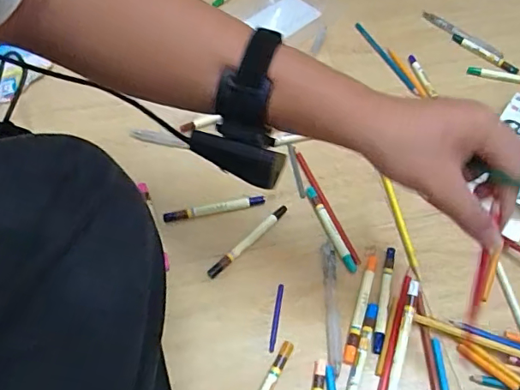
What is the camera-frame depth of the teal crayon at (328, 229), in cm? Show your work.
Edge pixels: (306, 187), (355, 273)
Actual span across the view ≈ 10.6 cm
Apparent span = √((355 - 306)² + (273 - 187)²) = 99 px
Focal length ≈ 480 px
Distance from the camera = focal length · actual span / apparent span = 480 · 10.6 / 99 = 51.4 cm
